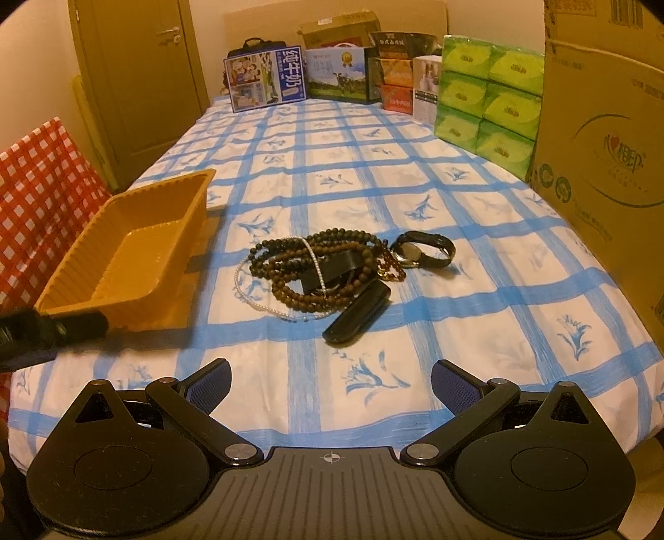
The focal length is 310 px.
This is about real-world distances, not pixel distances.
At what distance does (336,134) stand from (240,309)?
1.760 feet

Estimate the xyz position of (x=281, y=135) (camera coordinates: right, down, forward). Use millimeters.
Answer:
(-124, -380, 706)

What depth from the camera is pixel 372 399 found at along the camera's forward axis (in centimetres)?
23.0

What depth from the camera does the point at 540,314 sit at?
0.264 metres

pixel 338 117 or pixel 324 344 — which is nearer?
pixel 324 344

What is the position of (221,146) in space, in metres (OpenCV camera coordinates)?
(-0.282, -0.360, 0.703)

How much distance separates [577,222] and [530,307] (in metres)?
0.212

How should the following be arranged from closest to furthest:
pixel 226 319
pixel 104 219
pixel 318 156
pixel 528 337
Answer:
1. pixel 528 337
2. pixel 226 319
3. pixel 104 219
4. pixel 318 156

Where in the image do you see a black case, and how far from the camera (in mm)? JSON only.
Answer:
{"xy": [358, 312], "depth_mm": 279}

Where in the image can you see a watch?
(419, 249)

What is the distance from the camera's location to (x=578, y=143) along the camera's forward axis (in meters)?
0.302

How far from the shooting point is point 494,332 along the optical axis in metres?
0.258

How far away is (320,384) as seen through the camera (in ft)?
0.801

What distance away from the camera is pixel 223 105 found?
45.42 inches

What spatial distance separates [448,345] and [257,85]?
3.638 ft

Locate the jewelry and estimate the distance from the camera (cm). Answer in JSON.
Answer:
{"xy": [320, 270], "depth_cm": 31.1}

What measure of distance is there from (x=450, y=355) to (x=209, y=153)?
712 millimetres

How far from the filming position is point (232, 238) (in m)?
0.401

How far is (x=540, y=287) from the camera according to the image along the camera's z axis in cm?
28.9

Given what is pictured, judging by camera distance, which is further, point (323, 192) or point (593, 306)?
point (323, 192)
